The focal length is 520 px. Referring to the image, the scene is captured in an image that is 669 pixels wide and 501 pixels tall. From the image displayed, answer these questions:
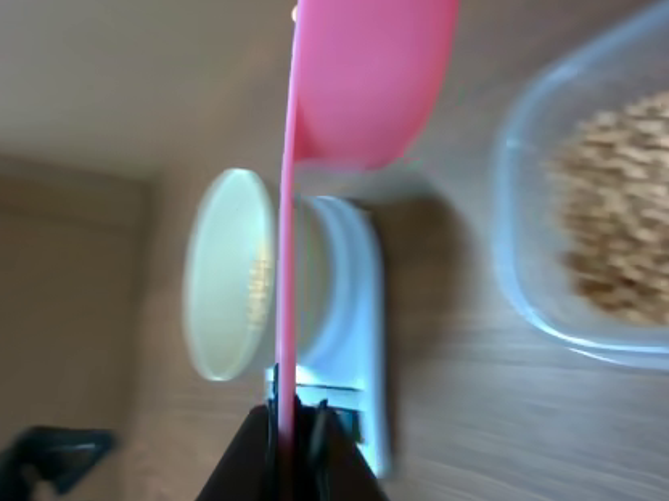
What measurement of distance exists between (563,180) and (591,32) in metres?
0.105

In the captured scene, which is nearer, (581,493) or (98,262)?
(581,493)

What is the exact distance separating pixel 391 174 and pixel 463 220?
0.296ft

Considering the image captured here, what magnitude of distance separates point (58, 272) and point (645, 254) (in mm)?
1082

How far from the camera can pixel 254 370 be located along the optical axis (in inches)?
14.65

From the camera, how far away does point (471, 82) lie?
35.3 centimetres

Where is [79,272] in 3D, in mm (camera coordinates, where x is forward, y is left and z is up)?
(1066, 541, -46)

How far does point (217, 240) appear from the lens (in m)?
0.477

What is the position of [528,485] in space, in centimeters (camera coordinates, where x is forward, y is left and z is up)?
(28.3, -10.1, -12.4)

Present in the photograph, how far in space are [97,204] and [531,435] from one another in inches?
41.04

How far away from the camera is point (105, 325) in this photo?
1081 millimetres

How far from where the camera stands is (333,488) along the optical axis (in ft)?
0.209

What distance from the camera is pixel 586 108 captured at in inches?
8.66

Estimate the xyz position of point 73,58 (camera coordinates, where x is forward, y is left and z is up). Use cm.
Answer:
(68.6, 36.1, 26.6)

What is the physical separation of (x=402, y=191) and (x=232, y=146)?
0.393m

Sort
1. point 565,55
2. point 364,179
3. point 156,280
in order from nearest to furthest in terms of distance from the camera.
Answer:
point 565,55, point 364,179, point 156,280

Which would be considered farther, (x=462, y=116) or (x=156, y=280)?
(x=156, y=280)

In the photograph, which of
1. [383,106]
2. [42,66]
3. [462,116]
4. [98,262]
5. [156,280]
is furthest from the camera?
[98,262]

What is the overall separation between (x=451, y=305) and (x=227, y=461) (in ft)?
0.947

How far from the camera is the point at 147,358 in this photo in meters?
0.972

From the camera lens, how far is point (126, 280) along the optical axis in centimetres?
111.7

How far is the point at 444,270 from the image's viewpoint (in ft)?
1.160

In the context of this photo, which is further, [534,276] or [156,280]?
[156,280]
